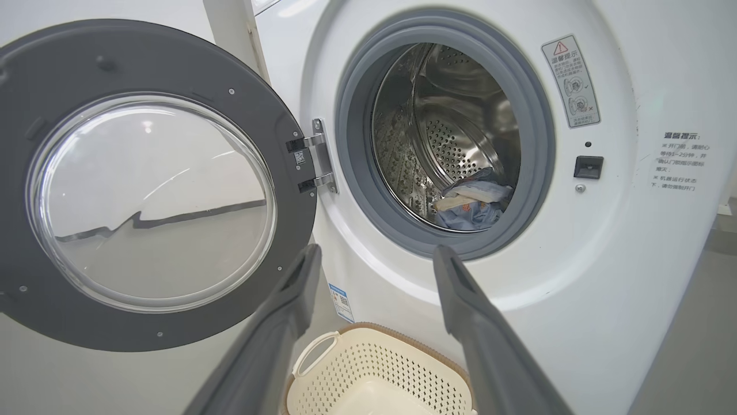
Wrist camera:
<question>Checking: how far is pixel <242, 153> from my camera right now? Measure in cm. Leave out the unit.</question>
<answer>41.2</answer>
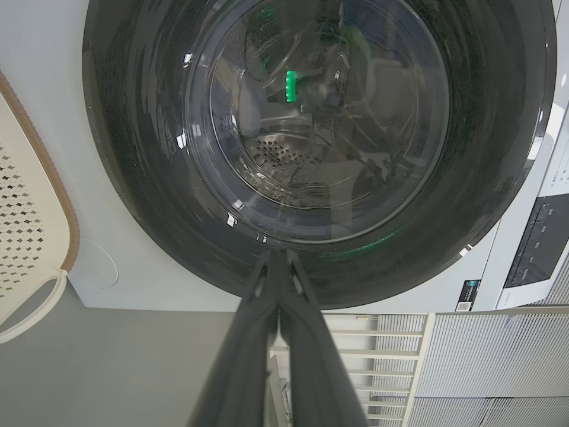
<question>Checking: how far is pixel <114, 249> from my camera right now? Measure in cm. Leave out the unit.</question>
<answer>44.6</answer>
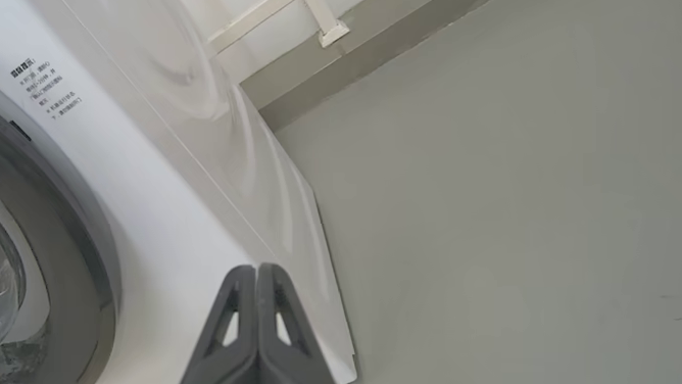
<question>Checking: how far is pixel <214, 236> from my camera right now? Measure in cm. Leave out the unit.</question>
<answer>42.3</answer>
